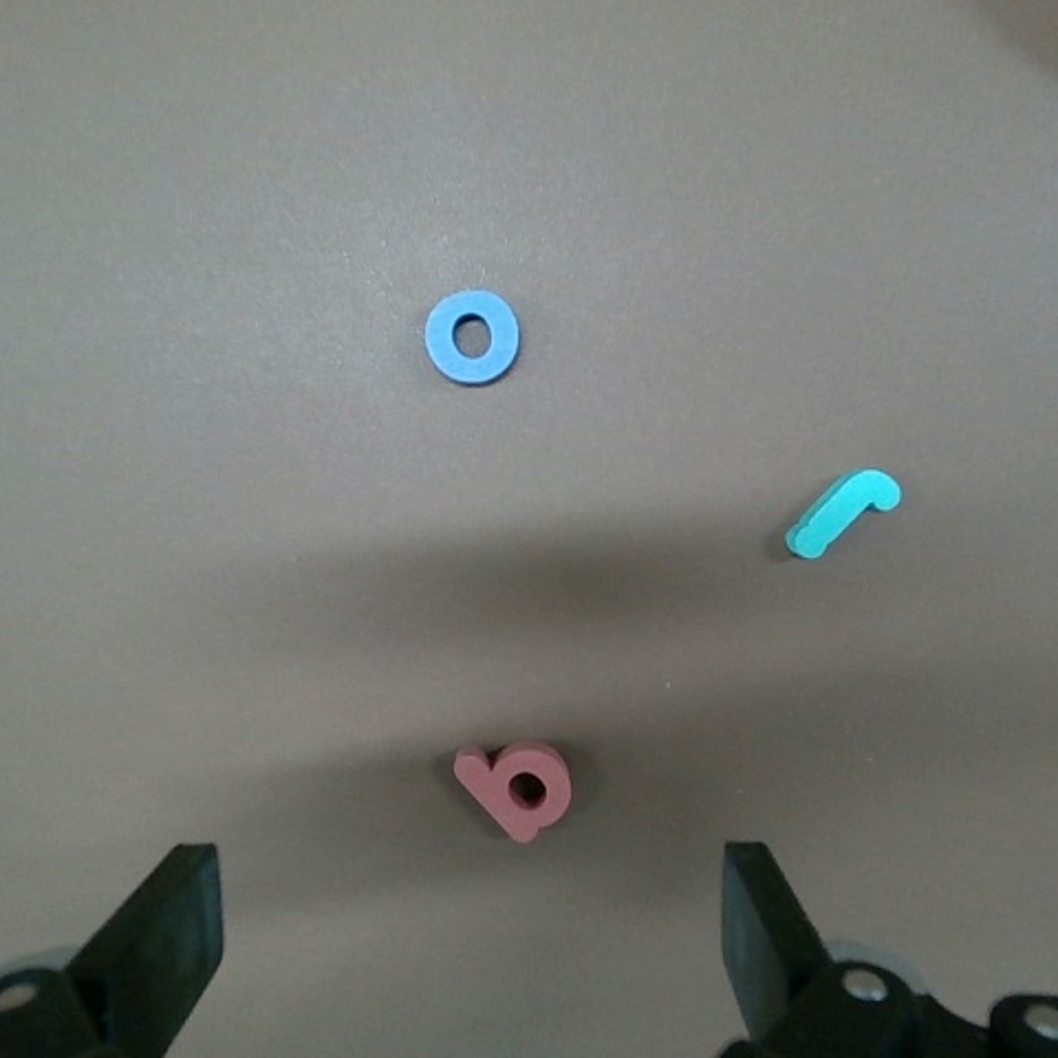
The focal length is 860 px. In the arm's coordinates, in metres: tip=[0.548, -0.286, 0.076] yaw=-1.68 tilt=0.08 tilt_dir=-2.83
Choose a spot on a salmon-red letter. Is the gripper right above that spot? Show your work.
Salmon-red letter: pixel (516, 787)
Going straight down, the gripper lands at: (482, 709)
Offset right in the image ~ 0.010 m
Offset up in the image ~ -0.024 m
Image right, in the arm's axes = (cos(yaw), sin(yaw)) = (cos(-1.68), sin(-1.68)) = (-0.109, -0.994)
Image up, in the arm's axes = (-sin(yaw), cos(yaw)) = (0.994, -0.109)
Move = offset right * image right + offset up * image up = 0.010 * (-0.109, -0.994) + (-0.024) * (0.994, -0.109) = (-0.025, -0.007) m
Target = tip + move = (0.548, -0.286) + (-0.025, -0.007) = (0.523, -0.293) m
Length of the move = sqrt((-0.025)**2 + (-0.007)**2) = 0.026 m
Lined up (within 0.02 m)? 0.026 >= 0.02, so no
